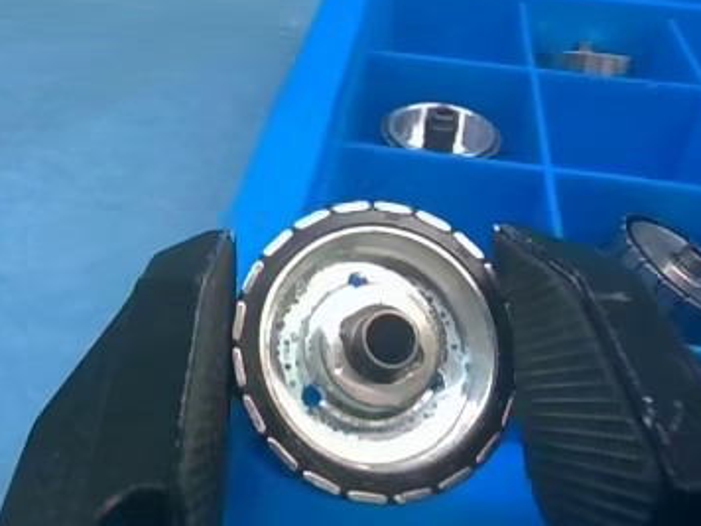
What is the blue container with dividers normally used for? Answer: Sorting and holding small parts
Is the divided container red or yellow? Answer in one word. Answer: Blue
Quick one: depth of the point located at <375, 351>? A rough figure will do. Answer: approximately 97 millimetres
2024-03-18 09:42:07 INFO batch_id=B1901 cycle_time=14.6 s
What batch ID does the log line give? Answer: B1901
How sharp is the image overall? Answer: It is somewhat soft and lacks fine detail, especially in the background.
